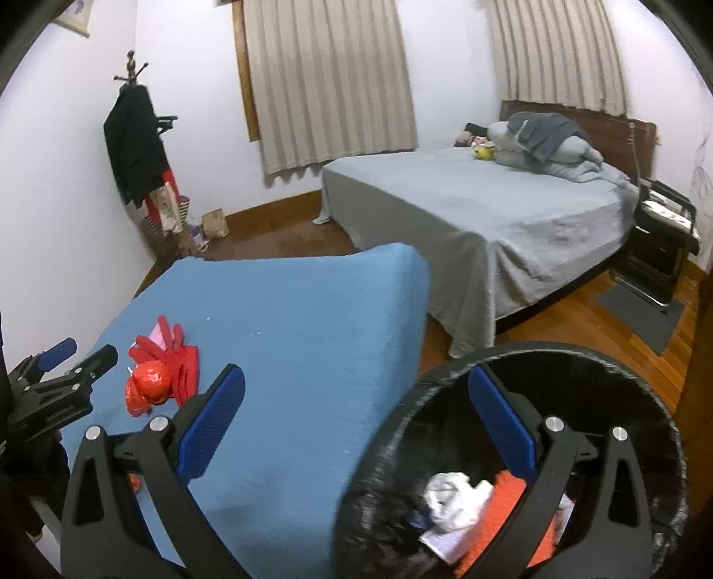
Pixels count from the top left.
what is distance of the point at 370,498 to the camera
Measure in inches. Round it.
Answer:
6 inches
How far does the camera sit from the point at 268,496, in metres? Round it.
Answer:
0.17 metres
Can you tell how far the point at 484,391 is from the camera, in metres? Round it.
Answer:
0.09 metres
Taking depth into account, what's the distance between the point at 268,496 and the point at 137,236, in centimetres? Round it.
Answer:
199 centimetres
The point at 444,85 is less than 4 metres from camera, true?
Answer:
yes
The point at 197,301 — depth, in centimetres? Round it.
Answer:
43 centimetres
